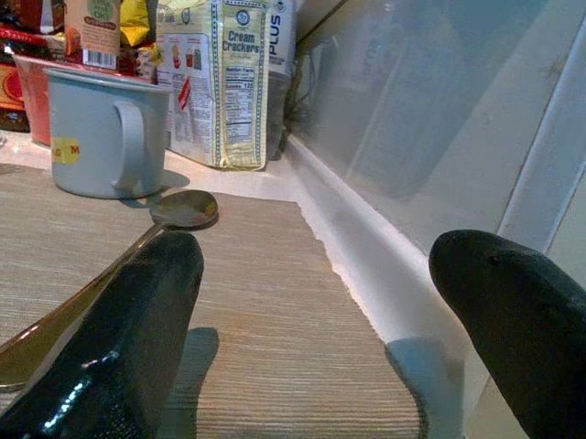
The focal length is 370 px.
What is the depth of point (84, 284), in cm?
15.5
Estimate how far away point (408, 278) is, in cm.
15.9
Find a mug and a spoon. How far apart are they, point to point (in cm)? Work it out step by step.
Mug: pixel (108, 134), depth ~ 24.1 cm
Spoon: pixel (188, 209), depth ~ 25.1 cm
Difference across the image ~ 7.0 cm
Depth difference = 25.1 - 24.1 = 1.0 cm
Straight-line distance = sqrt(difference across the image**2 + depth difference**2) = sqrt(7.0**2 + 1.0**2) = 7.1 cm
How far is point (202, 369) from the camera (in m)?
0.124
